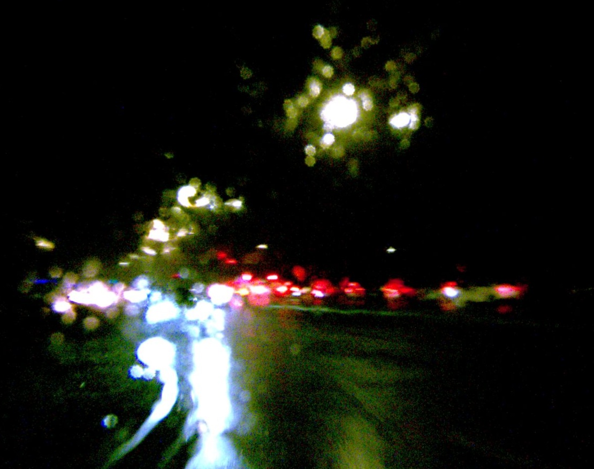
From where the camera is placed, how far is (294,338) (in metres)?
14.5

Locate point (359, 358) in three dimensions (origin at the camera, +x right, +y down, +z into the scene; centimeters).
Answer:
(130, 263, 1012)

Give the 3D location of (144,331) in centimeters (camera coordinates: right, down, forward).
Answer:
(-569, 370, 1927)

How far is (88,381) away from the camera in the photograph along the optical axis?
27.8ft

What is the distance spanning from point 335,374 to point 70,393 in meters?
4.14

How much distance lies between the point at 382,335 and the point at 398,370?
553 cm

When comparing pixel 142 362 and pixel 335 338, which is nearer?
pixel 142 362

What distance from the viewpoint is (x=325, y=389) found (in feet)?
24.5

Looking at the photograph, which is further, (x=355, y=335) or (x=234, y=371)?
(x=355, y=335)

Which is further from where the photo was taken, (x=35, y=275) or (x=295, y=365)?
(x=35, y=275)

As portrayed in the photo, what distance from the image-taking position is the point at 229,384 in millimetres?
8376

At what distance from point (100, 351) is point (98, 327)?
7.06 meters

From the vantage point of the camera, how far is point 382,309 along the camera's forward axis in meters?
20.5

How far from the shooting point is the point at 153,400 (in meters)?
7.05

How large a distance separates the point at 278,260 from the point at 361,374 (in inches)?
2866

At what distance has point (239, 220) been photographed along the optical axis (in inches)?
3185

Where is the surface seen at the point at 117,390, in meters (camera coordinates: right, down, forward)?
(-2.66, 2.34, 7.60)

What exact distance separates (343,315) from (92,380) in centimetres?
1449

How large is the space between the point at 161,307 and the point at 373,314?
841 centimetres

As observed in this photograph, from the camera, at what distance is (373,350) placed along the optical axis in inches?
422

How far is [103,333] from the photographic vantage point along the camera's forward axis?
17.1m

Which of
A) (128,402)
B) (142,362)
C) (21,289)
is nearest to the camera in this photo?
(128,402)

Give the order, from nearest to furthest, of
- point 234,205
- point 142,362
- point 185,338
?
point 142,362, point 185,338, point 234,205
